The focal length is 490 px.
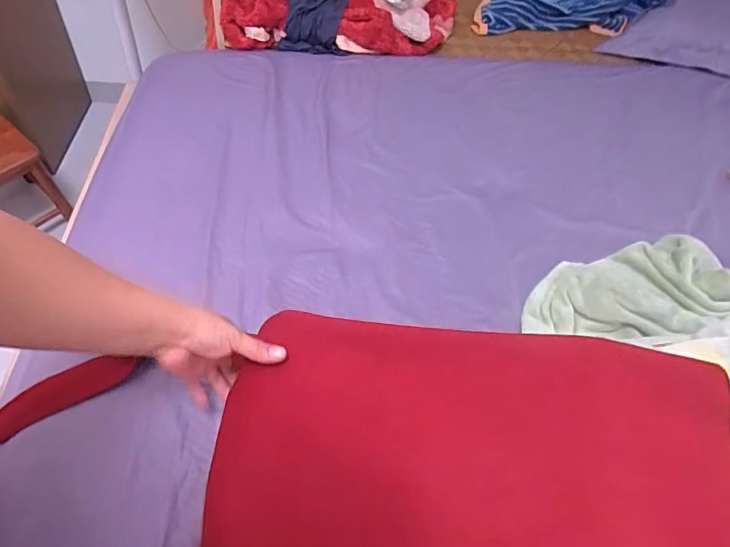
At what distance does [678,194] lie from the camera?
0.841m

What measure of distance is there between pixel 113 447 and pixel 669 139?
3.269 feet

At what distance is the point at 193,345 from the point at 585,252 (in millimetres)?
580

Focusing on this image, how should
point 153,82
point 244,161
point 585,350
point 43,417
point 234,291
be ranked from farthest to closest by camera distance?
point 153,82
point 244,161
point 234,291
point 43,417
point 585,350

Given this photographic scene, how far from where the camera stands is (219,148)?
824 millimetres

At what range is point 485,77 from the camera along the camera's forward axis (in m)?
0.941

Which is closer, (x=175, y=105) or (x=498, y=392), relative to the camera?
(x=498, y=392)

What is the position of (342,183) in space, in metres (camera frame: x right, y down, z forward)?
(-0.040, -0.150, 0.784)

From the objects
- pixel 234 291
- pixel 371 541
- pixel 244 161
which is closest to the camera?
pixel 371 541

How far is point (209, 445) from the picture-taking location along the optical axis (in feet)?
1.858

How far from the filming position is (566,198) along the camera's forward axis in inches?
31.91

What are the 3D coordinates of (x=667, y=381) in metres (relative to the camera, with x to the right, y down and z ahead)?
(0.257, 0.088, 0.473)

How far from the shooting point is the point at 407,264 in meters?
0.717

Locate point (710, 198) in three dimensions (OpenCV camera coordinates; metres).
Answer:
(0.547, -0.127, 0.844)

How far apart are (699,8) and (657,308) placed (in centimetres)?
73.1

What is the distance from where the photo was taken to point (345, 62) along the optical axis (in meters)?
0.929

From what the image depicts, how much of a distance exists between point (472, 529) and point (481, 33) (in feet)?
3.294

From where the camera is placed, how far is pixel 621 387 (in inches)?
18.45

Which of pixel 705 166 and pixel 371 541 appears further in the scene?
pixel 705 166

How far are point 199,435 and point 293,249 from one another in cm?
27.2

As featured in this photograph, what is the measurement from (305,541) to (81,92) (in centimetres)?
164.0

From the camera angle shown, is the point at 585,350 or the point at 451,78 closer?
the point at 585,350

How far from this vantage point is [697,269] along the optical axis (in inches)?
27.70
